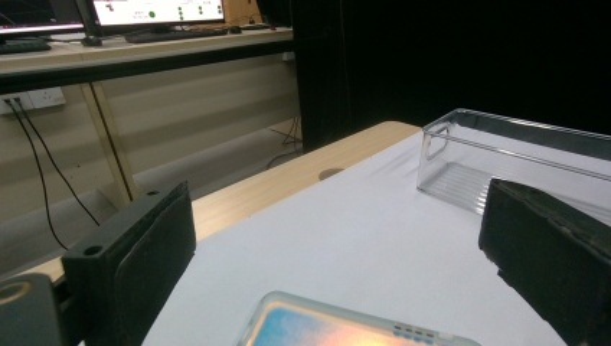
distance from camera to the point at (435, 274):
9.8 inches.
camera depth of the point at (33, 94):
38.8 inches.
closer to camera (the bin seen at (520, 162) vs the point at (585, 310)):
The point at (585, 310).
camera depth of the point at (492, 64):
33.2 inches.
camera-nearest of the point at (555, 277) and the point at (234, 49):
The point at (555, 277).
